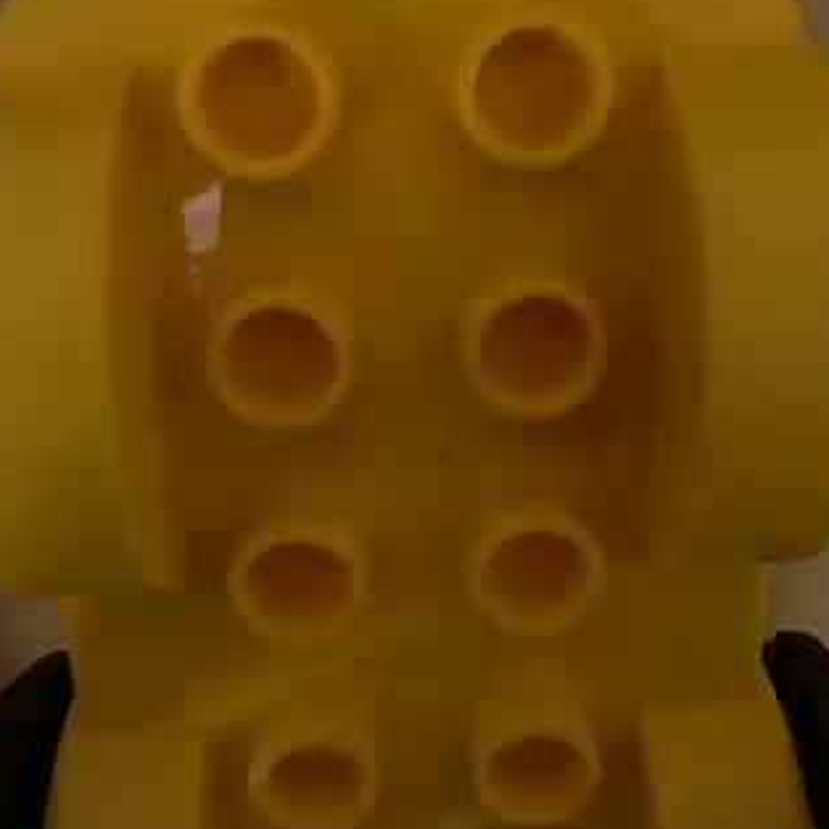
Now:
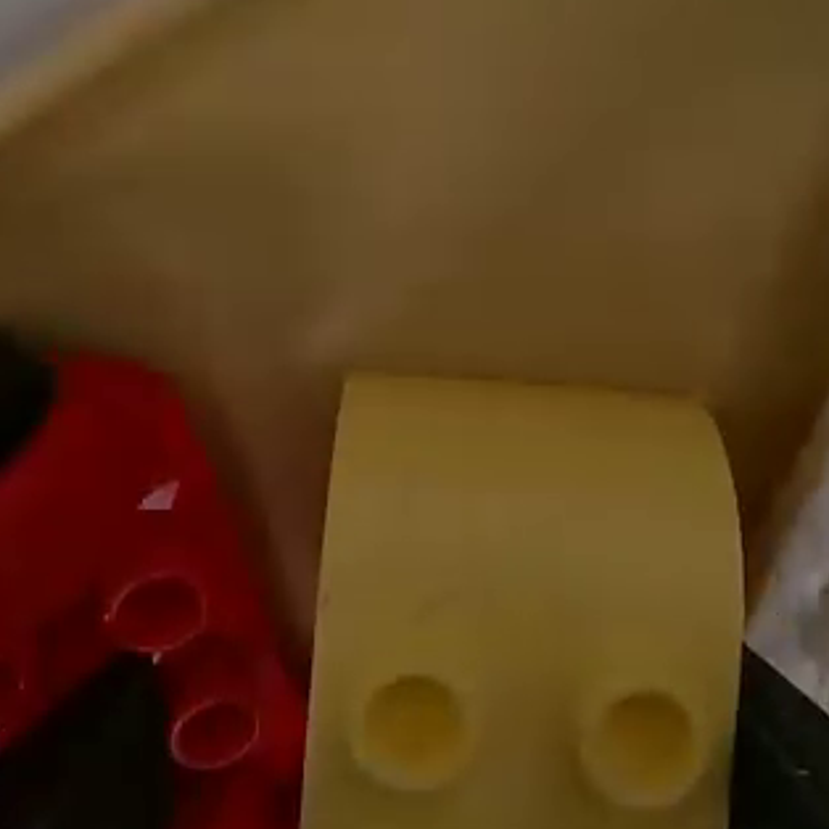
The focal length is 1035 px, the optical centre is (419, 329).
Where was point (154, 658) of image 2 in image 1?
on the gripper
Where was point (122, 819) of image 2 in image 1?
on the gripper
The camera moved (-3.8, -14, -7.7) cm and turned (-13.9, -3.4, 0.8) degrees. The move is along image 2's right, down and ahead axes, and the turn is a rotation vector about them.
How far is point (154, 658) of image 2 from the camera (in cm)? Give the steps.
Same point in image 1: it moves with the camera, so can't triangulate
Depth ≈ 8.7 cm
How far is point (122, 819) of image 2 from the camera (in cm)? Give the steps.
Same point in image 1: it moves with the camera, so can't triangulate
Depth ≈ 8.1 cm
